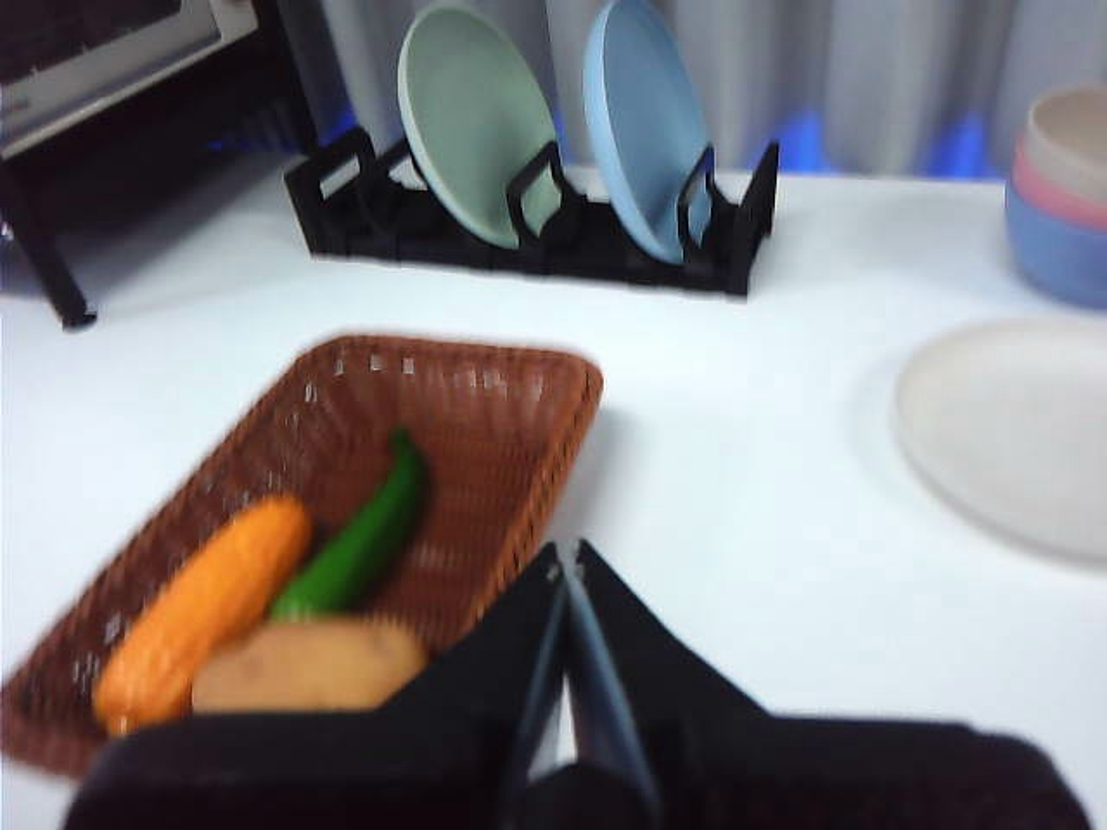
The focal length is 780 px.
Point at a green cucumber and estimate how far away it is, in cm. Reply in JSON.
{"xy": [360, 536], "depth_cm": 38.6}
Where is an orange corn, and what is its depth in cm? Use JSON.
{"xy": [204, 607], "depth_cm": 34.6}
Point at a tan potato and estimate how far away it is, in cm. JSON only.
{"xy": [307, 666], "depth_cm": 30.3}
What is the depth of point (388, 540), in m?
0.395
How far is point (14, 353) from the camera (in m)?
0.636
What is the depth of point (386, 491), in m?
0.413
